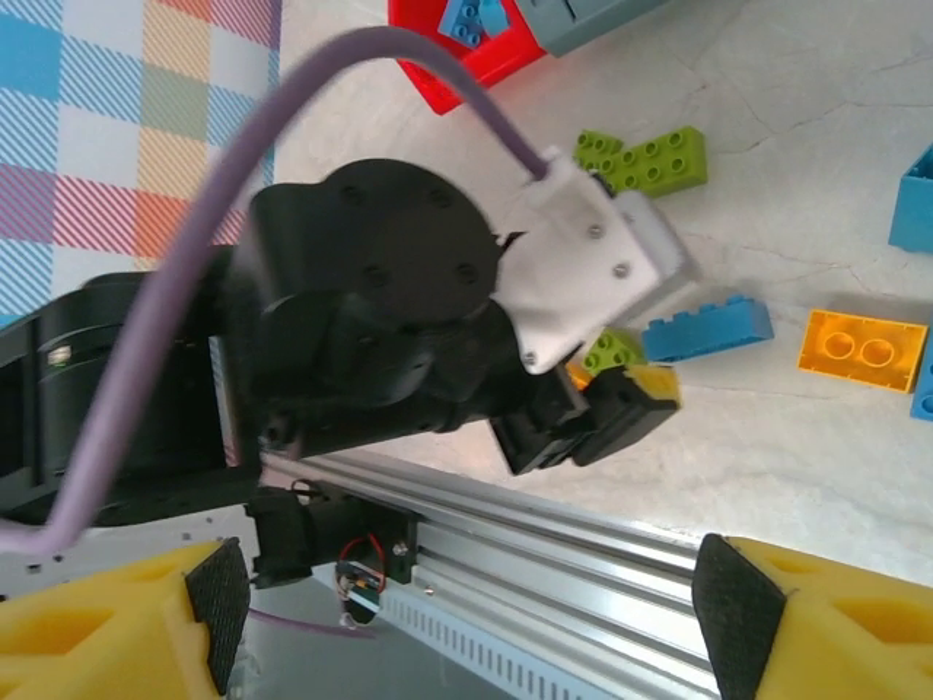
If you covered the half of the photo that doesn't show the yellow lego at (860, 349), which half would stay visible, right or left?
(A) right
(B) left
(A) right
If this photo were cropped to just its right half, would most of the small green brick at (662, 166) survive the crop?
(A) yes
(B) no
(A) yes
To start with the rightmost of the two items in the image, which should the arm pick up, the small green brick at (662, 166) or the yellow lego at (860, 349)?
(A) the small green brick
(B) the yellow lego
(B) the yellow lego
